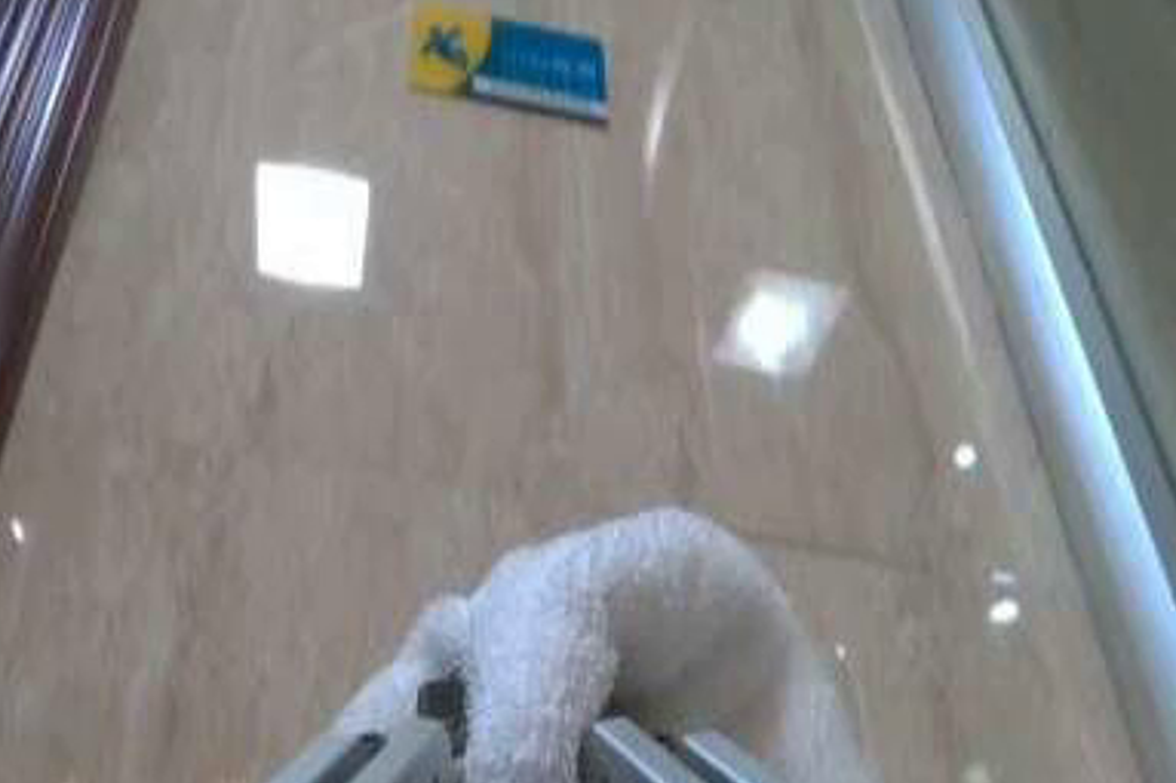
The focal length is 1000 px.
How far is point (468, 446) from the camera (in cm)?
47.8
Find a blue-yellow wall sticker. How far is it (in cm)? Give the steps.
Location: (480, 56)
Endpoints: (412, 43), (605, 78)
Size in pixels = √((605 - 412)² + (78 - 43)²) = 196 px
Actual size ≈ 12.1 cm
Depth = focal length × actual size / size in pixels = 1000 × 12.1 / 196 = 61.7 cm
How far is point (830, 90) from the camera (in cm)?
65.6
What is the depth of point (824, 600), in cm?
45.8
